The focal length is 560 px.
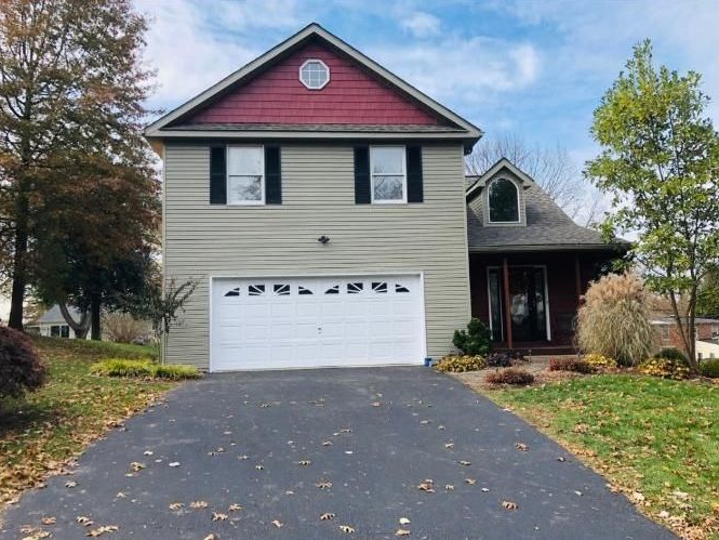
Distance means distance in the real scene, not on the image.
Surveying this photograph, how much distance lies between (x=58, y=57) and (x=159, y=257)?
11.5m

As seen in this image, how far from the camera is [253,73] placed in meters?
13.8

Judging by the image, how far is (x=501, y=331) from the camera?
15.7m

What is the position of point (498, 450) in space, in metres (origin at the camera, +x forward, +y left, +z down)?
(6.72, -1.66, 2.15)

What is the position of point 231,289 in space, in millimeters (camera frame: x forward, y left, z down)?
(13261, 3011, 459)

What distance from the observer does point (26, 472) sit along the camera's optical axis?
18.6 ft

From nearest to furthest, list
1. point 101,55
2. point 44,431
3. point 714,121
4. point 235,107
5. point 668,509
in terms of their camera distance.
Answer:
point 668,509, point 44,431, point 714,121, point 235,107, point 101,55

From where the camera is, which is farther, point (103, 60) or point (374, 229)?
point (103, 60)

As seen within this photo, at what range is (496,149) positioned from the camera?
35121 millimetres

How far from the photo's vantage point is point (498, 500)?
5.24m

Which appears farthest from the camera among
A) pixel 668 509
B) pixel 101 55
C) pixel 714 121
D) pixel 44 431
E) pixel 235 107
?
pixel 101 55

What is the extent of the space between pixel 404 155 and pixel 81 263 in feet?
46.9

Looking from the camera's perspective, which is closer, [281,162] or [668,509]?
[668,509]

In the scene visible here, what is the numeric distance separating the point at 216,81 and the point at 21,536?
1129cm

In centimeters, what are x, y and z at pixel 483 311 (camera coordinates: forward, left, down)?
(1567, -346, 114)

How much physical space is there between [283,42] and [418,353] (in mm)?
8327

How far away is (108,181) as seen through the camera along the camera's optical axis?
15.8 m

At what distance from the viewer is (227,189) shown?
13.4 m

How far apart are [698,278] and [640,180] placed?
2.34m

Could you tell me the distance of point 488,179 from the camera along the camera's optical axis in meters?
15.7

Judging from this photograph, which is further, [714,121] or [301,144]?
[301,144]

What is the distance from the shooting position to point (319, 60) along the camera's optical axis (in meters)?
14.3

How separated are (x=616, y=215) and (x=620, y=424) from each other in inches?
248
